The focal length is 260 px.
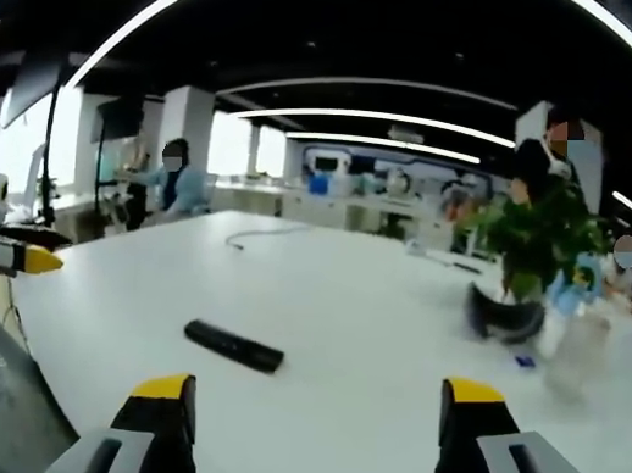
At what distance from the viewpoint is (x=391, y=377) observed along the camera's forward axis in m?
0.291

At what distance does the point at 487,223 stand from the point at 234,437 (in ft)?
1.997

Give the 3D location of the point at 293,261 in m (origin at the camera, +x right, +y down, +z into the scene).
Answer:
(-0.061, 0.067, 0.692)

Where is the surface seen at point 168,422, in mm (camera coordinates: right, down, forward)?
(-50, 61, 59)

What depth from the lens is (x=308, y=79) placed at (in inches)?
125.41

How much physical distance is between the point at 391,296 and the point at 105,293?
0.598 metres

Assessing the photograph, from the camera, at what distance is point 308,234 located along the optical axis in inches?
39.86

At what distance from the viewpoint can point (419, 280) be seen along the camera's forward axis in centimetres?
64.8

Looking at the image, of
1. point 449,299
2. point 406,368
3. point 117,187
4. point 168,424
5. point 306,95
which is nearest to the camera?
point 168,424

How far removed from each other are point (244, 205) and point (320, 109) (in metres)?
2.403

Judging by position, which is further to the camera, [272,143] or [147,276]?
[272,143]

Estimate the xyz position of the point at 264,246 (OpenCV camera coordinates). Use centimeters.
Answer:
(-16.0, 3.1, 78.6)

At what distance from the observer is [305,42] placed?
7.353 feet

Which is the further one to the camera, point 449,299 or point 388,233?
point 388,233

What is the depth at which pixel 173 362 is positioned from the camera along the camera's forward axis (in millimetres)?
261

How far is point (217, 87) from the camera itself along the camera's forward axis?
3430 mm

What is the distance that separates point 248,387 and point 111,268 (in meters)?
0.476

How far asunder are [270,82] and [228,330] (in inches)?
153.67

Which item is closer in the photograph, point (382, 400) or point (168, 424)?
point (168, 424)

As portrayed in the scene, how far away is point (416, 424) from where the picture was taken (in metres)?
0.210

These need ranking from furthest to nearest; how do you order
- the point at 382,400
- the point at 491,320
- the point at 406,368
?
the point at 491,320 > the point at 406,368 > the point at 382,400

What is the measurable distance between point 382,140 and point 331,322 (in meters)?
4.995

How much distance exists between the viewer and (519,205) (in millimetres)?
421
